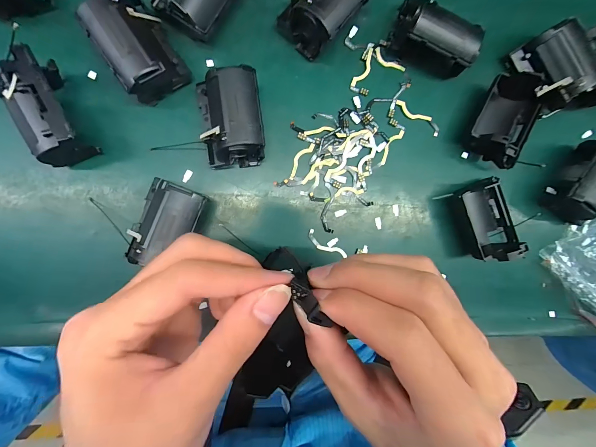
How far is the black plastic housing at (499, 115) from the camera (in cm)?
26.4
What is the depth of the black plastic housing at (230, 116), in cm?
23.3
